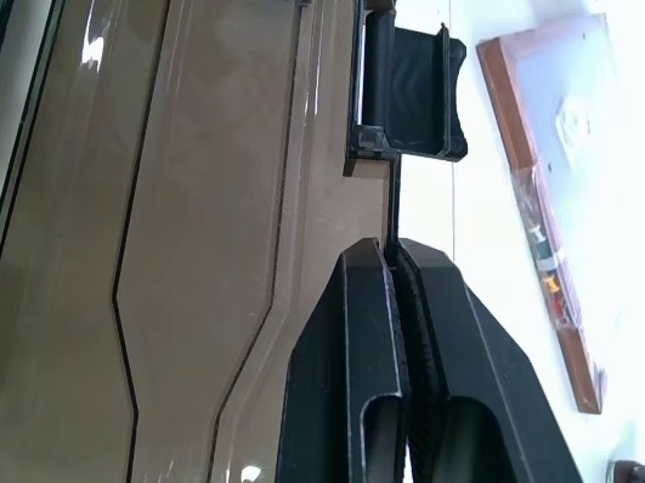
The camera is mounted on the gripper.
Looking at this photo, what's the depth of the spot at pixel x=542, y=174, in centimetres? Close to 35.7 centimetres.
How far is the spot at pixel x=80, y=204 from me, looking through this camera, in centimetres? That's 12.4 centimetres.
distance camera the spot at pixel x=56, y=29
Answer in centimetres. About 12.7 centimetres from the camera.
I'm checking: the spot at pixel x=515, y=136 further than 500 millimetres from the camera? no
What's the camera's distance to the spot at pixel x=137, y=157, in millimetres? The camera is 133 millimetres from the spot at pixel x=137, y=157.
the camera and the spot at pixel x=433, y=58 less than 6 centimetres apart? no
